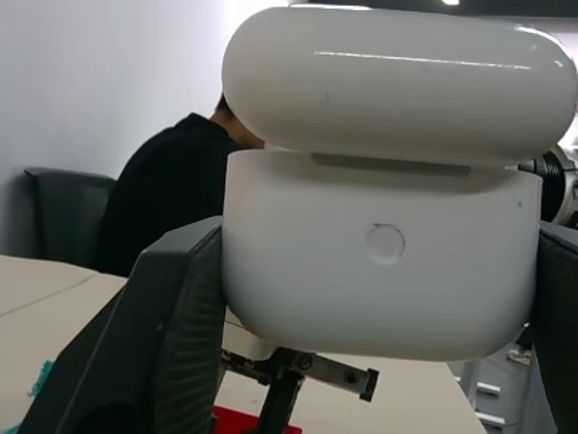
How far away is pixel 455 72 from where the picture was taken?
0.236 feet

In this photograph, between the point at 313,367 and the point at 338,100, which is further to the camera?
the point at 313,367

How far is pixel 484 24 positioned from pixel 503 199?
25 mm

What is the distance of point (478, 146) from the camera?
0.249 ft

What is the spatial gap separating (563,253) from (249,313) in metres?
0.05

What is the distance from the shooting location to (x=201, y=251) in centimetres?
8.3

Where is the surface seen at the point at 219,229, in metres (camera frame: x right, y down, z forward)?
(-0.012, 0.002, 0.096)

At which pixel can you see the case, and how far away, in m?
[380, 214], 0.083 m

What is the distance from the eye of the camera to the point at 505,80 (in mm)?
72

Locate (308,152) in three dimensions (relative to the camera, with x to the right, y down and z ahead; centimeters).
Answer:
(0.3, -1.0, 8.3)

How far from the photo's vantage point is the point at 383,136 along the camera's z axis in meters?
0.08

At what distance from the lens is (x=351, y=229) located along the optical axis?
0.08 meters

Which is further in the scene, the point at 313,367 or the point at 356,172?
the point at 313,367

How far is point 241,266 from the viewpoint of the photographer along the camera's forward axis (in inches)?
3.47

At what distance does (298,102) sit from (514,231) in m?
0.04

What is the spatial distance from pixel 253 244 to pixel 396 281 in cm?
2.2

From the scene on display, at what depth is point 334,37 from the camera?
0.243 ft

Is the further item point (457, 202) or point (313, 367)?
point (313, 367)
